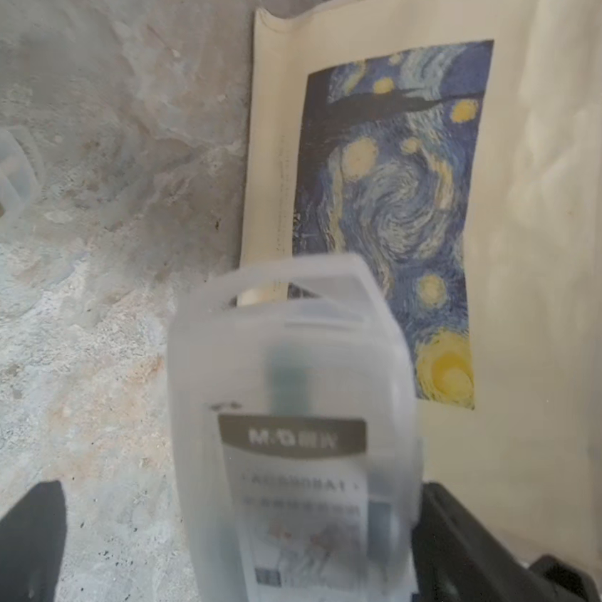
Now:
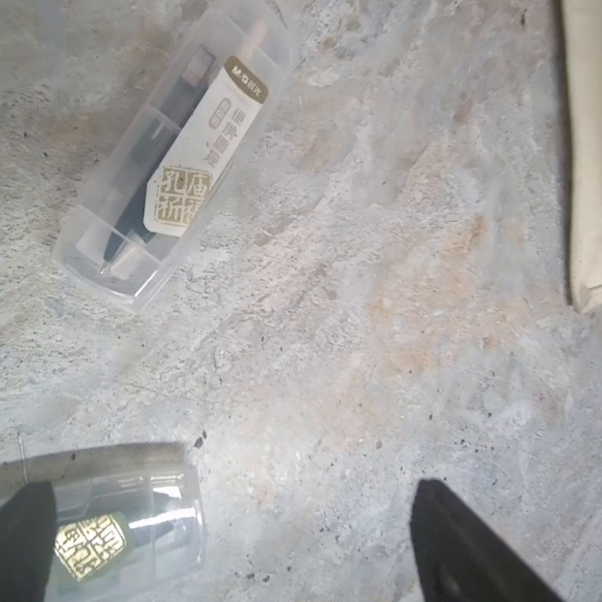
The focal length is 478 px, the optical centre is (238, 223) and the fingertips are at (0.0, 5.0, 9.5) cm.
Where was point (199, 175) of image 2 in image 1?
out of view
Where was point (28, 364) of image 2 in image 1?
out of view
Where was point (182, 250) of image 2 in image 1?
out of view
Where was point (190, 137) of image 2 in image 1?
out of view
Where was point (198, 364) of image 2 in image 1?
out of view
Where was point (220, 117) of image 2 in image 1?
out of view
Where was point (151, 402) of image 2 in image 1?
out of view
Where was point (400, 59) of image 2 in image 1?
[123, 222]
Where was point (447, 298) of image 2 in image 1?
[120, 417]
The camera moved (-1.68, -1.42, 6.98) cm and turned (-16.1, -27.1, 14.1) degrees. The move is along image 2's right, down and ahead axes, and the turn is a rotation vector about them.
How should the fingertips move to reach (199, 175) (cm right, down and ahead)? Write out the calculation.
Match in image 1: out of view, so can't triangulate
Depth ≈ 18.6 cm
Right of the camera = (x - centre x) * depth / focal length = (199 - 238) * 18.6 / 478 = -1.5 cm
Down from the camera = (y - centre y) * depth / focal length = (175 - 223) * 18.6 / 478 = -1.9 cm
From the fingertips = (right, down, depth) - fingertips = (-1.5, -1.9, 18.6) - (0.0, 5.0, 9.5) = (-1.5, -6.9, 9.1) cm
Between the fingers? no
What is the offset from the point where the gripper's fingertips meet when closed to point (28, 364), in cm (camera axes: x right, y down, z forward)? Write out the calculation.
Match in image 1: out of view, so can't triangulate
Depth ≈ 18.0 cm
Right of the camera ≈ -7.9 cm
Down from the camera ≈ 4.9 cm
From the fingertips = (right, down, depth) - fingertips = (-7.9, 4.9, 18.0) - (0.0, 5.0, 9.5) = (-7.9, -0.1, 8.5) cm
Between the fingers? no
